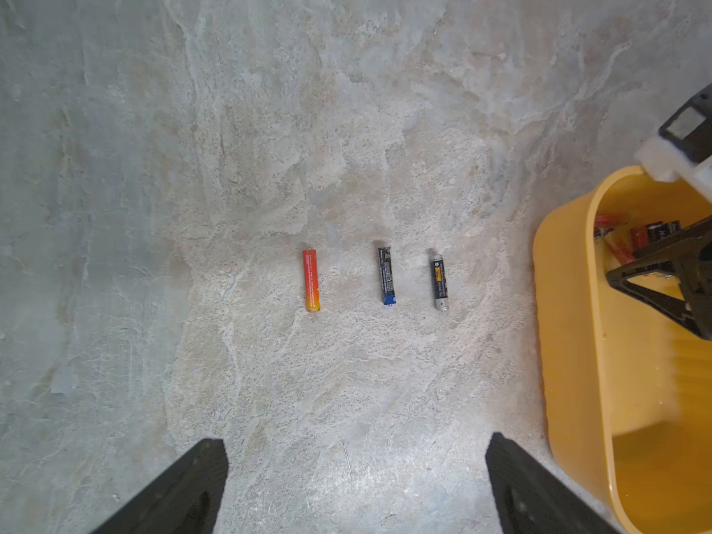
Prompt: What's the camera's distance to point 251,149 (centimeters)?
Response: 22.6 centimeters

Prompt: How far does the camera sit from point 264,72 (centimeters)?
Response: 23.2 centimeters

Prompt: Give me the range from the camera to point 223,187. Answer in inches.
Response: 8.7 inches

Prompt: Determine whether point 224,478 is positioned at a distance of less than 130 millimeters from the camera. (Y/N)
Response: Y

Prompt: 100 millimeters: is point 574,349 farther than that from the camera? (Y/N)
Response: Y

